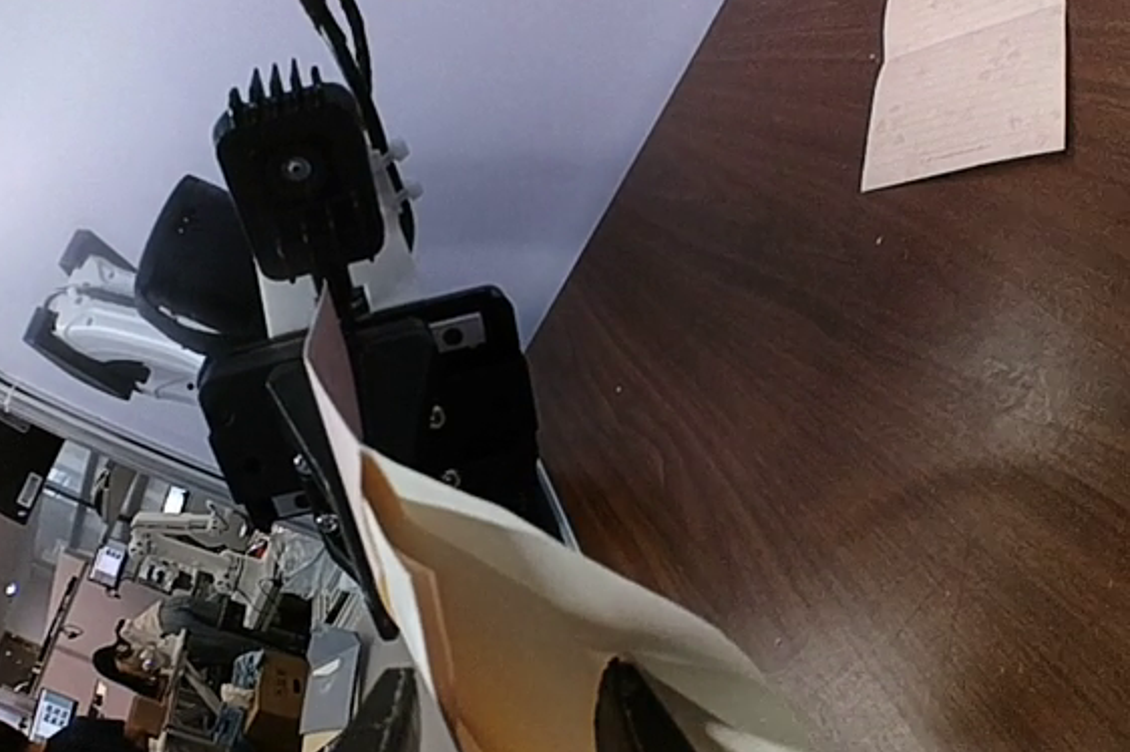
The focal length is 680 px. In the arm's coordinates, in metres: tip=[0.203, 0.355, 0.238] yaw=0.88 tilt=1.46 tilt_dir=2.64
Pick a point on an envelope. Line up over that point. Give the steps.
Envelope: pixel (588, 664)
Spot straight below the gripper: (507, 700)
Error right in the picture ≈ 0.011 m
Error up in the picture ≈ 0.003 m
Picture right, in the arm's axes = (cos(yaw), sin(yaw)) = (cos(0.88), sin(0.88)) = (0.637, 0.771)
Picture up, in the arm's axes = (-sin(yaw), cos(yaw)) = (-0.771, 0.637)
Move = error right × picture right + error up × picture up = 0.011 × (0.637, 0.771) + 0.003 × (-0.771, 0.637) = (0.005, 0.010) m
Target = tip + move = (0.203, 0.355) + (0.005, 0.010) = (0.208, 0.365) m
Distance to move = √(0.005² + 0.010²) = 0.011 m
Lined up to begin with (within 0.02 m)? 0.011 < 0.02, so yes
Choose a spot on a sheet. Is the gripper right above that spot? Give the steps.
Sheet: pixel (970, 43)
Spot straight below the gripper: (507, 700)
Error right in the picture ≈ 0.188 m
Error up in the picture ≈ 0.306 m
Picture right, in the arm's axes = (cos(yaw), sin(yaw)) = (cos(0.88), sin(0.88)) = (0.637, 0.771)
Picture up, in the arm's axes = (-sin(yaw), cos(yaw)) = (-0.771, 0.637)
Move = error right × picture right + error up × picture up = 0.188 × (0.637, 0.771) + 0.306 × (-0.771, 0.637) = (-0.116, 0.340) m
Target = tip + move = (0.203, 0.355) + (-0.116, 0.340) = (0.087, 0.695) m
Distance to move = √((-0.116)² + 0.340²) = 0.359 m
Lined up (within 0.02 m)? 0.359 ≥ 0.02, so no
